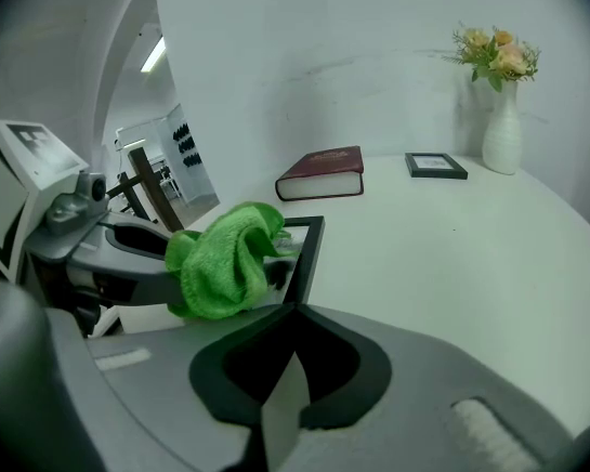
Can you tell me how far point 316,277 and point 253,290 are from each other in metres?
0.07

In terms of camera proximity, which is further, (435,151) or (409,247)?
(435,151)

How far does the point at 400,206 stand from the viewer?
20.4 cm

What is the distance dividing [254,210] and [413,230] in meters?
0.17

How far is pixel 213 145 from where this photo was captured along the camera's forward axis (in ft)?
2.06

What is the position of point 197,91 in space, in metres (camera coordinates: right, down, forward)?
(-0.415, -0.601, 0.482)

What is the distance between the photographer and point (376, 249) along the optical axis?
0.16m

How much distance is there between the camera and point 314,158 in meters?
0.36

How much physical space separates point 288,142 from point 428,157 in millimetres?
420

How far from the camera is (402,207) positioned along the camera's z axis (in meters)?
0.20

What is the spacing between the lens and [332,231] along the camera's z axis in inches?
7.95

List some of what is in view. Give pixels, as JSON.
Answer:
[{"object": "white vase", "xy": [501, 127]}]

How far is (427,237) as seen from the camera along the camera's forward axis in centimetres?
14.9

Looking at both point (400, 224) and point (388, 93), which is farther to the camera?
point (388, 93)

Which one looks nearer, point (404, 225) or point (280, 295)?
point (280, 295)

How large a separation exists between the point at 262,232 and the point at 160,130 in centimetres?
492.9

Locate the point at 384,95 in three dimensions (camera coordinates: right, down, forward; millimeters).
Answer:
(235, -364, 309)

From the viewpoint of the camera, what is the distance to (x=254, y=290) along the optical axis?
105mm
